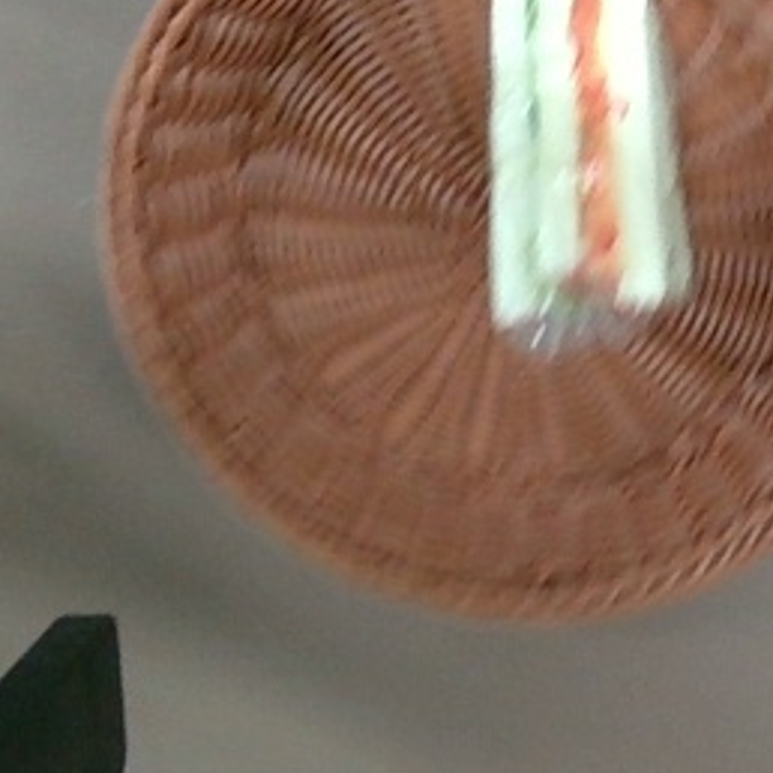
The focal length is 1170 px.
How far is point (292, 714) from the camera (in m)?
0.535
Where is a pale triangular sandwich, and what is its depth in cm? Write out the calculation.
Location: (576, 112)
Edge pixels: (491, 121), (673, 108)
Apparent size = √((673 − 491)² + (121 − 108)²) = 182 px
Physical size ≈ 5.5 cm
Depth = focal length × physical size ÷ apparent size = 1170 × 5.5 ÷ 182 = 35.4 cm
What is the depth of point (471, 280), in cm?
45.4
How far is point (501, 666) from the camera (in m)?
0.517
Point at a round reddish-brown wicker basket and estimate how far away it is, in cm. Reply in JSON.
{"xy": [268, 396], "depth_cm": 45.8}
